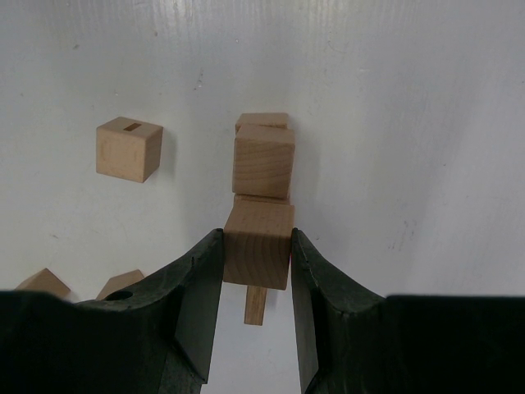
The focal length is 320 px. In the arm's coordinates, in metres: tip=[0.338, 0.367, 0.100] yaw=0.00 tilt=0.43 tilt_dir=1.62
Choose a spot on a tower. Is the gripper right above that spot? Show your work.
Tower: pixel (264, 160)
Spot straight below the gripper: (257, 235)
Gap right in the picture ≈ 0.003 m
Gap up in the picture ≈ 0.027 m
Picture right, in the arm's axes = (cos(yaw), sin(yaw)) = (cos(0.00), sin(0.00)) = (1.000, 0.000)
Picture up, in the arm's axes = (-sin(yaw), cos(yaw)) = (0.000, 1.000)
Move = gap right × picture right + gap up × picture up = 0.003 × (1.000, 0.000) + 0.027 × (0.000, 1.000) = (0.003, 0.027) m
Goal = tip + move = (0.338, 0.367) + (0.003, 0.027) = (0.341, 0.394) m
Length of the move = √(0.003² + 0.027²) = 0.027 m
Lined up (within 0.02 m)? 0.027 ≥ 0.02, so no
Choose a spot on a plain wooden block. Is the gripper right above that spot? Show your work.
Plain wooden block: pixel (258, 255)
Spot straight below the gripper: (257, 235)
Gap right in the picture ≈ 0.001 m
Gap up in the picture ≈ -0.008 m
Picture right, in the arm's axes = (cos(yaw), sin(yaw)) = (cos(0.00), sin(0.00)) = (1.000, 0.000)
Picture up, in the arm's axes = (-sin(yaw), cos(yaw)) = (0.000, 1.000)
Move = gap right × picture right + gap up × picture up = 0.001 × (1.000, 0.000) + (-0.008) × (0.000, 1.000) = (0.001, -0.008) m
Goal = tip + move = (0.338, 0.367) + (0.001, -0.008) = (0.339, 0.359) m
Length of the move = √(0.001² + (-0.008)²) = 0.008 m
Lined up (within 0.02 m)? 0.008 < 0.02, so yes
